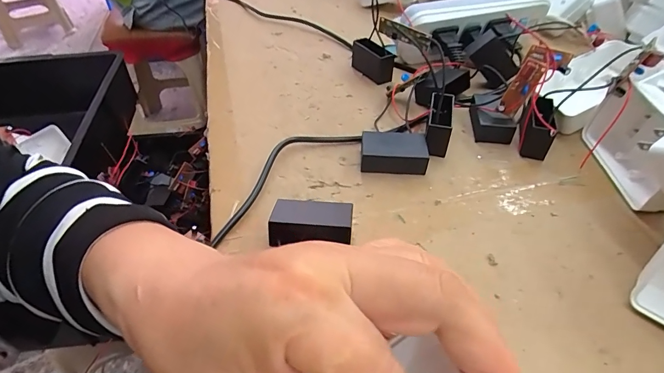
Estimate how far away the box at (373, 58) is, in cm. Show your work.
Endpoints: (352, 46), (392, 75)
Actual size ≈ 5.0 cm
Size in pixels = sqrt((392 - 352)^2 + (75 - 46)^2) = 49 px
Focal length ≈ 390 px
Distance from the camera = focal length * actual size / size in pixels = 390 * 5.0 / 49 = 39.8 cm
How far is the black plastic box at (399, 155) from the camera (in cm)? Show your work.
Endpoints: (360, 152), (429, 155)
Actual size ≈ 5.2 cm
Size in pixels = sqrt((429 - 360)^2 + (155 - 152)^2) = 69 px
Distance from the camera = focal length * actual size / size in pixels = 390 * 5.2 / 69 = 29.4 cm
